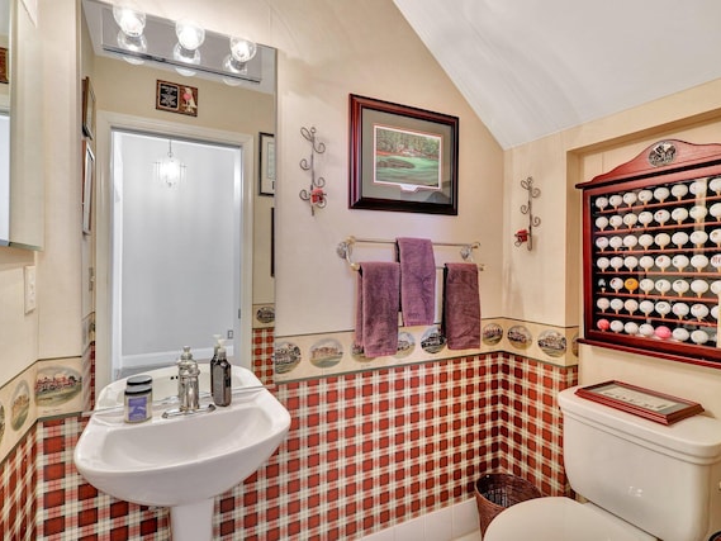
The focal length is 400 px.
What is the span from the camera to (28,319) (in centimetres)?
110

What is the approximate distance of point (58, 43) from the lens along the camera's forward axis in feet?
3.89

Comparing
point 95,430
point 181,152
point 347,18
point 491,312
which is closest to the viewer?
point 95,430

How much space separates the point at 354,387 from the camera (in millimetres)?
1632

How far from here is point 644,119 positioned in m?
1.45

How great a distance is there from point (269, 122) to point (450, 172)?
0.84 m

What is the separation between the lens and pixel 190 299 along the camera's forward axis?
137 cm

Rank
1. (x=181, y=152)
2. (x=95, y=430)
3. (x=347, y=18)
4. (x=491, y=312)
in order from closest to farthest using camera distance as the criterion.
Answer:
(x=95, y=430) → (x=181, y=152) → (x=347, y=18) → (x=491, y=312)

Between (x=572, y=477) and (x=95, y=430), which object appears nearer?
(x=95, y=430)

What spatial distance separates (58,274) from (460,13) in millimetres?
1708

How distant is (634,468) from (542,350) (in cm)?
58

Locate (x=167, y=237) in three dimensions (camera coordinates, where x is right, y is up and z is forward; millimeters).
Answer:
(-645, 110, 1327)

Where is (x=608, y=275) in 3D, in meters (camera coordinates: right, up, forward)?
(1.02, -0.02, 1.63)

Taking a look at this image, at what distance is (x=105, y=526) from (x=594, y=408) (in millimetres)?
1686

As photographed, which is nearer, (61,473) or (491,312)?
(61,473)

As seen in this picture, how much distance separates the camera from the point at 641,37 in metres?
1.30

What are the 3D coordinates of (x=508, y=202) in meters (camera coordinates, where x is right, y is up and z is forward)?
(0.73, 0.34, 1.97)

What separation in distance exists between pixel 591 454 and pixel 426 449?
2.18ft

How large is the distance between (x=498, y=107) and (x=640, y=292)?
3.23 feet

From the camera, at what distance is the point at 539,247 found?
1817 mm

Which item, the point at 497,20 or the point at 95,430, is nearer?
the point at 95,430

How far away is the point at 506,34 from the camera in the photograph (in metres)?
1.53

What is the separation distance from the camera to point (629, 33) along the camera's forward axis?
1.31 metres
